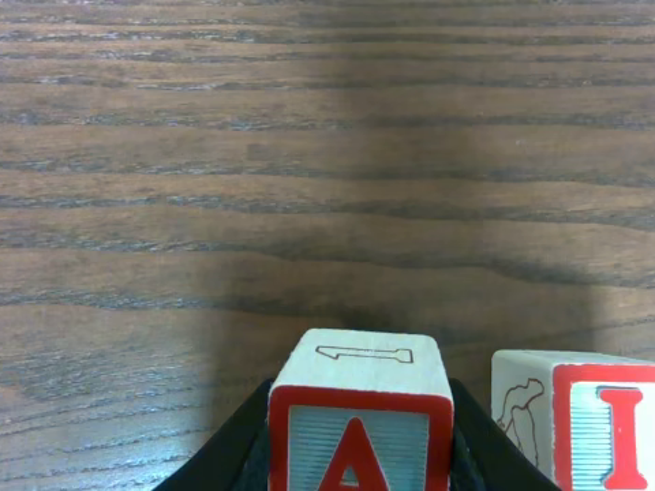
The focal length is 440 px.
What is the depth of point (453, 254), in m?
0.12
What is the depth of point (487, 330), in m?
0.12
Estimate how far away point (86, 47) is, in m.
0.12
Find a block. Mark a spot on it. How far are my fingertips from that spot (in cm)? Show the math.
Where the fingertips would meet: at (351, 403), depth ~ 9.5 cm
Block: at (359, 409), depth ~ 7.1 cm
Ahead = object depth - fingertip depth = 7.1 - 9.5 = -2.4 cm
Right of the fingertips ~ 0.2 cm
Down from the fingertips ~ -0.7 cm
Straight-line distance = sqrt(ahead**2 + right**2 + down**2) = sqrt((-2.4)**2 + 0.2**2 + (-0.7)**2) = 2.5 cm
